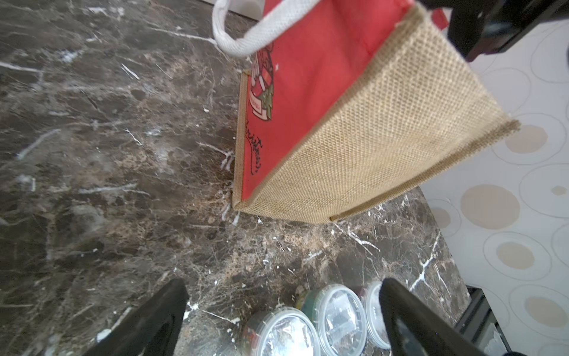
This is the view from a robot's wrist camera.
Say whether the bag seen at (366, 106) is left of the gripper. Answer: no
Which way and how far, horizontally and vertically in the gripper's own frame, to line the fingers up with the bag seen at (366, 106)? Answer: 2.2in right / 2.7in up
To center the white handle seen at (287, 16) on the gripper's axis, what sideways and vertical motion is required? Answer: 0.1in right / 4.7in up
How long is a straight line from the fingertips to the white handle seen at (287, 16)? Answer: 6.4in
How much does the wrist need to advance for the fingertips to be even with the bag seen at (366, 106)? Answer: 2.9in
